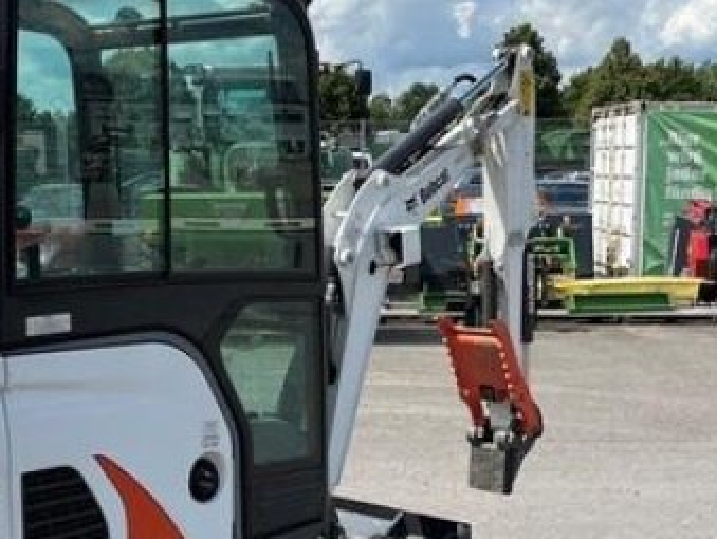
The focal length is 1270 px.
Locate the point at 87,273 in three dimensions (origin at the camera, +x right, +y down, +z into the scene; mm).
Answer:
(-722, 11, 3352)

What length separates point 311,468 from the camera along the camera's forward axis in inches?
163

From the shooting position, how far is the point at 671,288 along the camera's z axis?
618 inches

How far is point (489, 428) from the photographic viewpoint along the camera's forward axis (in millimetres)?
5638

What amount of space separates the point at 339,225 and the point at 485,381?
1156 millimetres

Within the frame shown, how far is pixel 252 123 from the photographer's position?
12.8 feet

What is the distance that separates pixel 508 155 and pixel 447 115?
36 cm

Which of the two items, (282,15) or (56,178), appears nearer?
(56,178)

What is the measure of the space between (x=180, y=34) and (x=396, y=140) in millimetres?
1868

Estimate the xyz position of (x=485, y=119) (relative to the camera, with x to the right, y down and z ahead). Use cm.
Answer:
(54, -64, 552)

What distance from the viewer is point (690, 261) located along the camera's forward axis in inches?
675

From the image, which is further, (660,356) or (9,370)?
(660,356)

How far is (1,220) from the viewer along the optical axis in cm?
311

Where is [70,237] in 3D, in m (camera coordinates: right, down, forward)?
(-0.76, -0.08, 3.33)

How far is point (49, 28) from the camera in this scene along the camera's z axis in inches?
130

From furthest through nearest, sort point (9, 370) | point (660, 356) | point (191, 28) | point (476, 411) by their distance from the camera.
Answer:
point (660, 356), point (476, 411), point (191, 28), point (9, 370)

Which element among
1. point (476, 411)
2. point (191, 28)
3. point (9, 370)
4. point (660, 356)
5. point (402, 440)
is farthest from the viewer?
point (660, 356)

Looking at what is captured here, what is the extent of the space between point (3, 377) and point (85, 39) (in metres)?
0.95

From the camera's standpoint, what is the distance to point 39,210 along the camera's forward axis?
3.25 metres

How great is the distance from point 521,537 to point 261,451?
3.10 metres

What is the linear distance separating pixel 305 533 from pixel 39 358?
1305mm

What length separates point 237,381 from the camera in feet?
12.5

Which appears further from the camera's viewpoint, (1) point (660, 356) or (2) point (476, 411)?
(1) point (660, 356)
